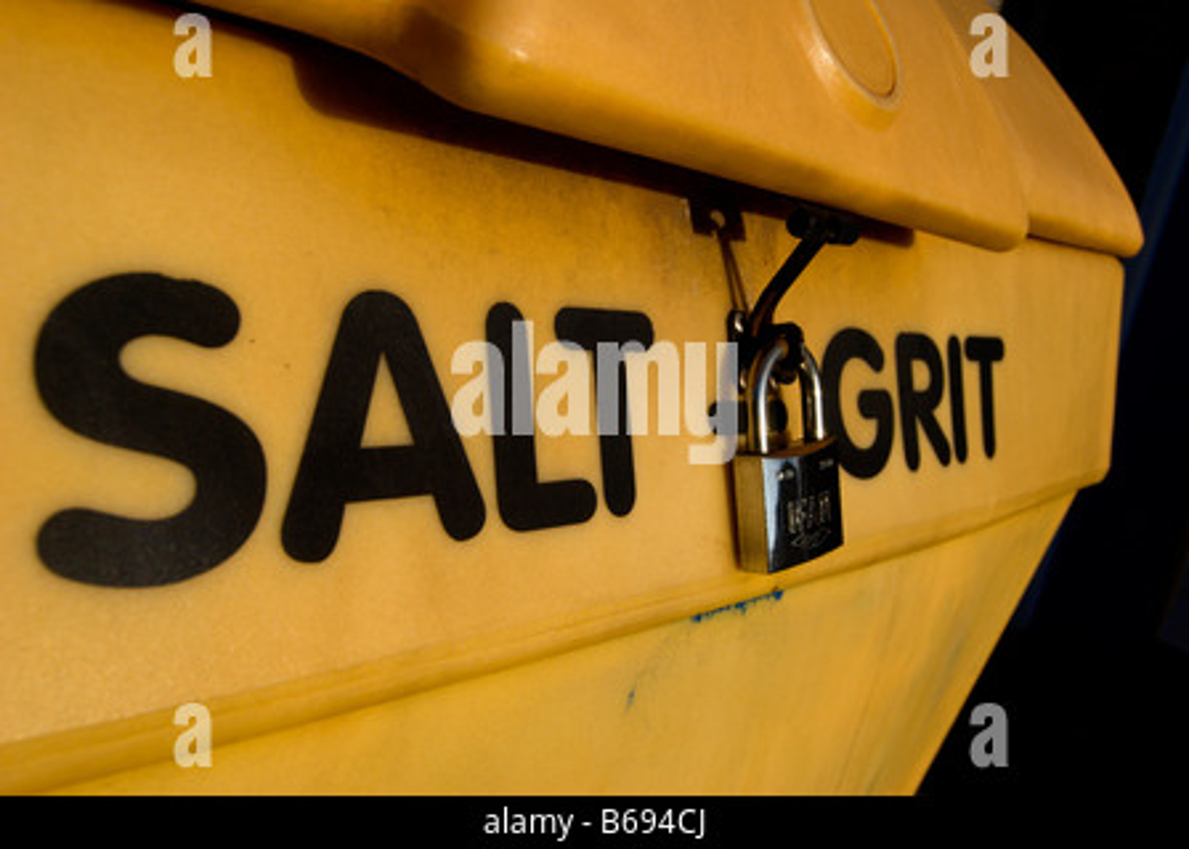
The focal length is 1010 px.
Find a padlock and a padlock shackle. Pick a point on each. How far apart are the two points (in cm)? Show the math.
Padlock: pixel (786, 473), depth ≈ 33.4 cm
Padlock shackle: pixel (760, 393), depth ≈ 33.6 cm
Gap across the image ≈ 2.8 cm
Depth gap = 33.6 - 33.4 = 0.2 cm
Straight-line distance = √(gap across the image² + depth gap²) = √(2.8² + 0.2²) = 2.8 cm
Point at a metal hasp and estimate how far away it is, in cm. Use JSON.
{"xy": [784, 279], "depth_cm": 33.0}
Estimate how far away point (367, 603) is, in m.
0.258
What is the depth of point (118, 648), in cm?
22.9
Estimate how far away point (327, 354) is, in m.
0.256
